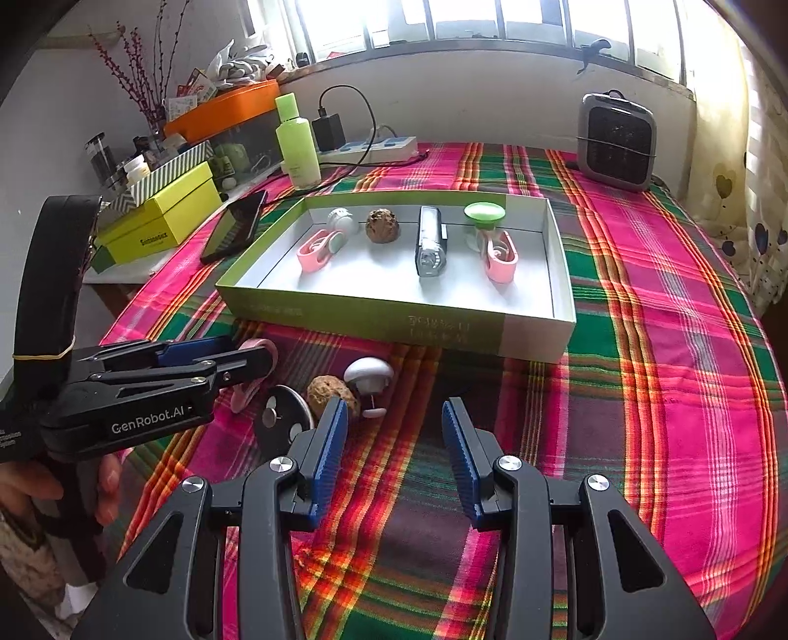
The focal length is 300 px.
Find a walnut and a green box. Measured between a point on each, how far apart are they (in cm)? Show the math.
Walnut: pixel (381, 223), depth ≈ 24.4 cm
Green box: pixel (482, 321), depth ≈ 14.9 cm
Offset in the image plane ≈ 10.1 cm
Depth offset = 24.4 − 14.9 = 9.5 cm
Distance = √(offset in the image plane² + depth offset²) = √(10.1² + 9.5²) = 13.9 cm
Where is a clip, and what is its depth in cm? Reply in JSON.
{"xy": [315, 252], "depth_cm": 24.0}
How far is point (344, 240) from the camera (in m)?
0.269
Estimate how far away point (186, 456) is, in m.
0.152
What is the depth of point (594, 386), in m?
0.142
